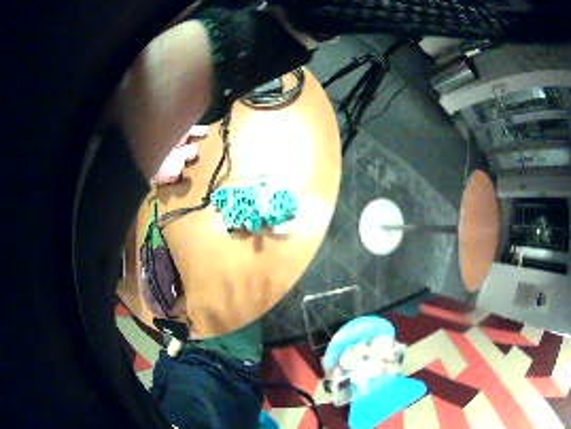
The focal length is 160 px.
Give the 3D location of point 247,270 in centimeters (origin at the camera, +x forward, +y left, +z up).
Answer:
(32.2, 8.2, -11.2)

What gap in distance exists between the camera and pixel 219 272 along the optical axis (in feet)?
1.050

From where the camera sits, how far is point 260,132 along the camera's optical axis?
0.341 m

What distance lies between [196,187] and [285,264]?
24.6 centimetres

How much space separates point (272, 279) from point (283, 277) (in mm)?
23

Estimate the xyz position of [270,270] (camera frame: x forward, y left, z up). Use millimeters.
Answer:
(325, 34, -114)

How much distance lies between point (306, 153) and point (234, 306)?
366mm

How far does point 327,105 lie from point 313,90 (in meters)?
0.058

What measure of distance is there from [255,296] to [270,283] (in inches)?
1.72

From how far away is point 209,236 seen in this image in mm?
325

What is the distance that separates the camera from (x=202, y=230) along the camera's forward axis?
0.325 m

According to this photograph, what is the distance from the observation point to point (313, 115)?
1.144ft

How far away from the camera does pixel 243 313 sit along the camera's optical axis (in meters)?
0.315

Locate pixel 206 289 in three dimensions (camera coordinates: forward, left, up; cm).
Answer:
(31.5, 17.7, -15.3)

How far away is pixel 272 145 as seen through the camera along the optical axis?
342 millimetres

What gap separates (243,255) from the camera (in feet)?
1.064

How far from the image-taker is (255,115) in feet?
1.119

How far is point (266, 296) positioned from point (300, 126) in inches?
14.96
